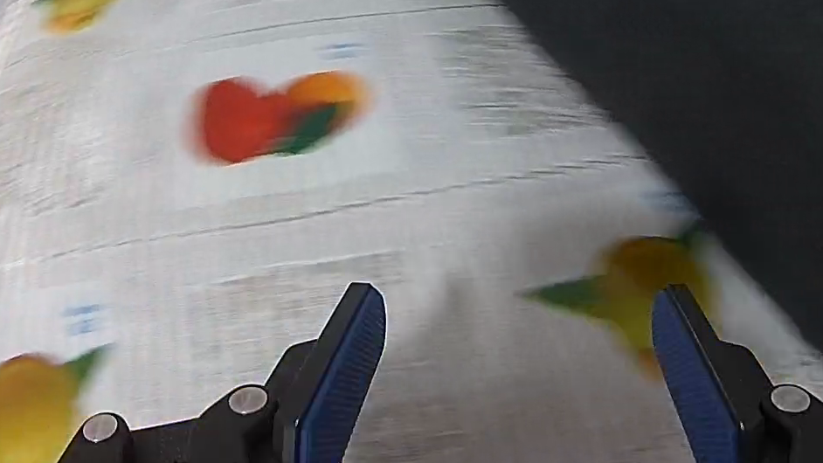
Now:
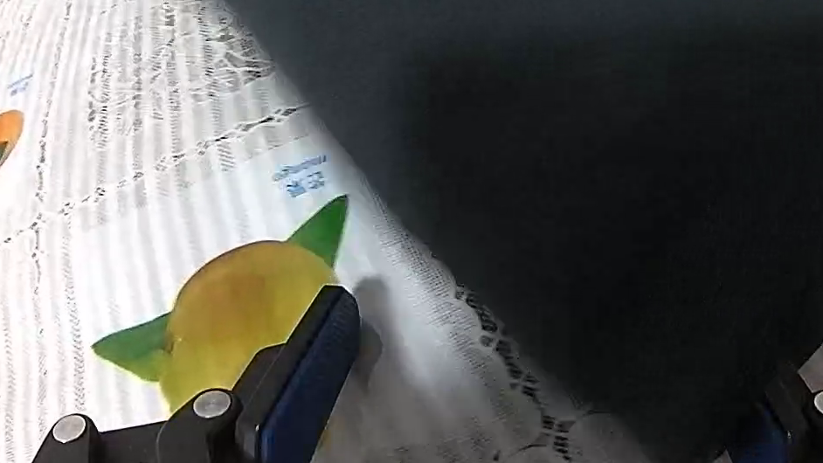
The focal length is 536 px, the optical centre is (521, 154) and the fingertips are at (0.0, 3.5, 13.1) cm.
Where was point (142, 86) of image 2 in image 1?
[514, 98]
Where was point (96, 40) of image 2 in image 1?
[431, 35]
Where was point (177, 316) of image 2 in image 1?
[615, 277]
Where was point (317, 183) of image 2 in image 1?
[683, 208]
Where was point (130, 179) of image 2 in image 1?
[537, 173]
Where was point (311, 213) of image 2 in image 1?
[687, 226]
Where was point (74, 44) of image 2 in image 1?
[403, 29]
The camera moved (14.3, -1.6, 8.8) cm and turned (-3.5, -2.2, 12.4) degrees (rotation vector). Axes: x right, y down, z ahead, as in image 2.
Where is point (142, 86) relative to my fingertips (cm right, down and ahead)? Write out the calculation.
Match in image 1: (514, 98)
Lens distortion: too large to triangulate
Depth ≈ 16.6 cm
Right of the camera ≈ -14.4 cm
Down from the camera ≈ -2.6 cm
From the fingertips = (right, down, depth) - fingertips = (-14.4, -2.6, 16.6) - (0.0, 3.5, 13.1) = (-14.4, -6.1, 3.5) cm
Would closing now pinch that exact spot? no
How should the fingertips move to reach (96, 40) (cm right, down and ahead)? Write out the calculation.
Match in image 1: (431, 35)
Lens distortion: too large to triangulate
Depth ≈ 18.2 cm
Right of the camera ≈ -19.2 cm
Down from the camera ≈ -5.1 cm
From the fingertips = (right, down, depth) - fingertips = (-19.2, -5.1, 18.2) - (0.0, 3.5, 13.1) = (-19.2, -8.6, 5.1) cm
Would closing now pinch that exact spot? no
